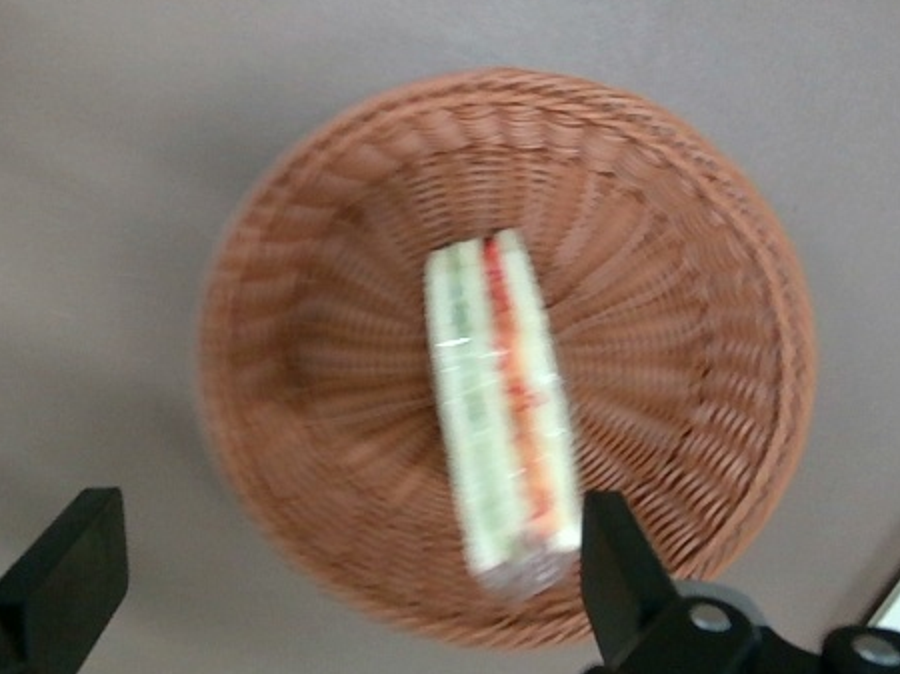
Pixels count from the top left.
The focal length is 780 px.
Operator: Which sits closer to the camera, the sandwich or the basket, in this frame?
Robot: sandwich
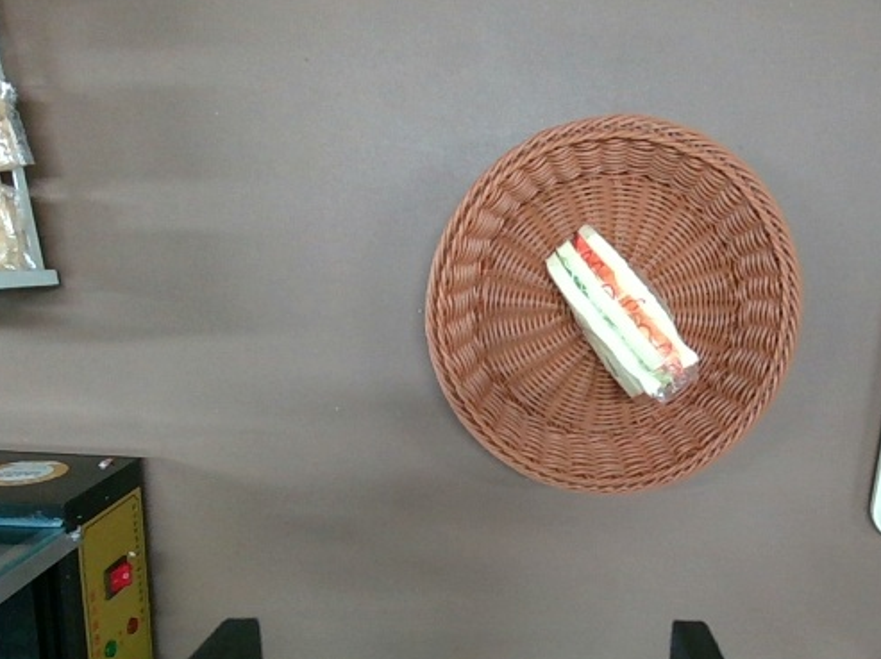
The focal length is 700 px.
Operator: Which sits closer to the camera, the basket or the sandwich, in this frame?
Robot: sandwich
